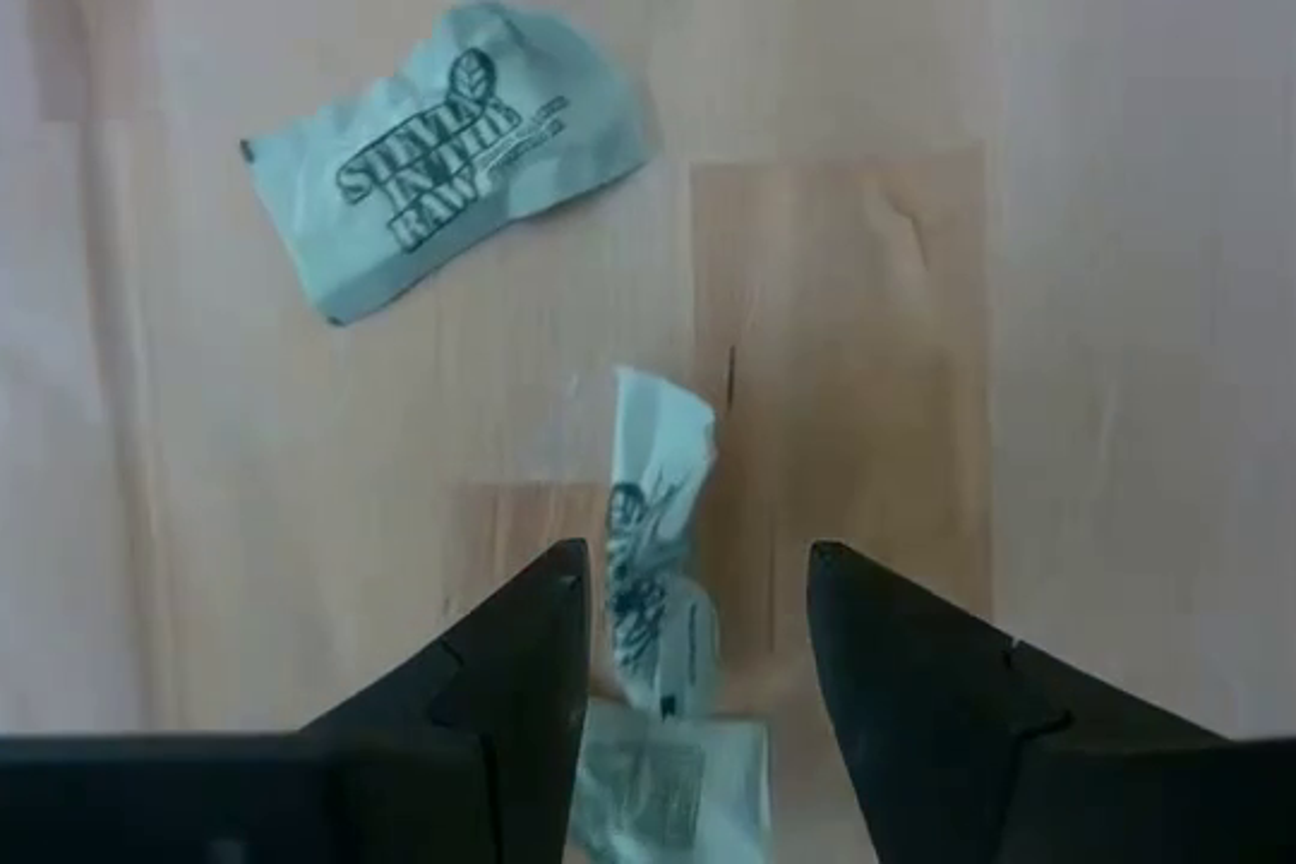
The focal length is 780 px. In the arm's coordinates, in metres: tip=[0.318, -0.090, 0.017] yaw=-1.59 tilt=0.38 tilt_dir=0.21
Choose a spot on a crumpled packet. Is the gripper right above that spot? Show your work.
Crumpled packet: pixel (661, 541)
Going straight down, the gripper lands at: (702, 565)
Error right in the picture ≈ -0.006 m
Error up in the picture ≈ 0.004 m
Picture right, in the arm's axes = (cos(yaw), sin(yaw)) = (cos(-1.59), sin(-1.59)) = (-0.019, -1.000)
Picture up, in the arm's axes = (-sin(yaw), cos(yaw)) = (1.000, -0.019)
Move = error right × picture right + error up × picture up = -0.006 × (-0.019, -1.000) + 0.004 × (1.000, -0.019) = (0.004, 0.006) m
Goal = tip + move = (0.318, -0.090) + (0.004, 0.006) = (0.322, -0.084) m
Length of the move = √(0.004² + 0.006²) = 0.007 m
Lined up (within 0.02 m)? 0.007 < 0.02, so yes
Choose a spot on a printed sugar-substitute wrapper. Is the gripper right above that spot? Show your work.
Printed sugar-substitute wrapper: pixel (445, 157)
Going straight down, the gripper lands at: (702, 565)
Error right in the picture ≈ -0.039 m
Error up in the picture ≈ 0.062 m
Picture right, in the arm's axes = (cos(yaw), sin(yaw)) = (cos(-1.59), sin(-1.59)) = (-0.019, -1.000)
Picture up, in the arm's axes = (-sin(yaw), cos(yaw)) = (1.000, -0.019)
Move = error right × picture right + error up × picture up = -0.039 × (-0.019, -1.000) + 0.062 × (1.000, -0.019) = (0.063, 0.038) m
Goal = tip + move = (0.318, -0.090) + (0.063, 0.038) = (0.381, -0.052) m
Length of the move = √(0.063² + 0.038²) = 0.074 m
Lined up (within 0.02 m)? 0.074 ≥ 0.02, so no
